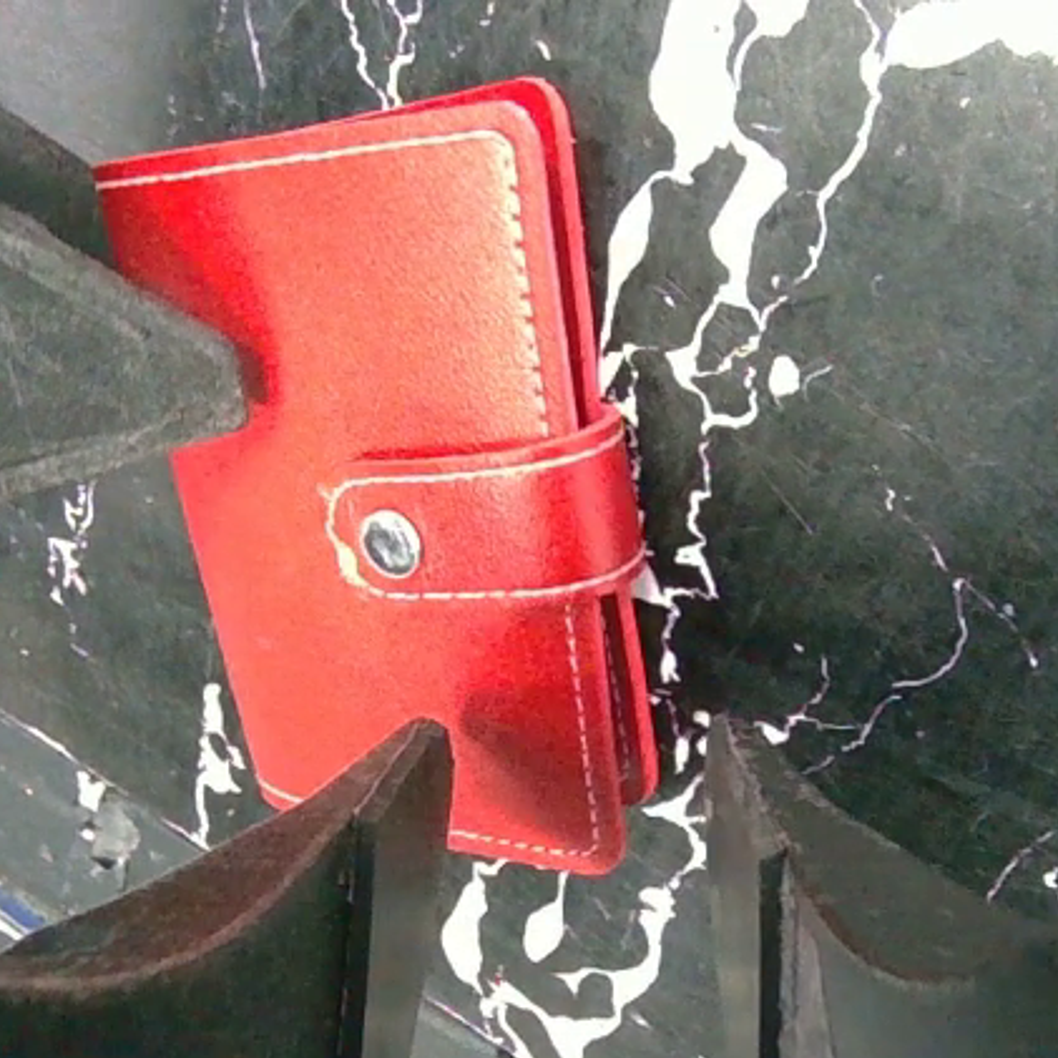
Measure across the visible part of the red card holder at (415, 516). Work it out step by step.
Real span ≈ 10.3 cm
Opposite edges: (326, 127), (475, 853)
Apparent span = √((475 - 326)² + (853 - 127)²) = 741 px
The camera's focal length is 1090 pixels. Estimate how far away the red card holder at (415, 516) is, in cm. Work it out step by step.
Depth = focal length × real span / apparent span = 1090 × 10.3 / 741 = 15.2 cm
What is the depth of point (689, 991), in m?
0.186
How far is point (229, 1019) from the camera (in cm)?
6.8
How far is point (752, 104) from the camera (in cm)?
12.8
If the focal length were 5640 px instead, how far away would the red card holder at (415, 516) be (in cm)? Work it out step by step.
Depth = focal length × real span / apparent span = 5640 × 10.3 / 741 = 78.4 cm
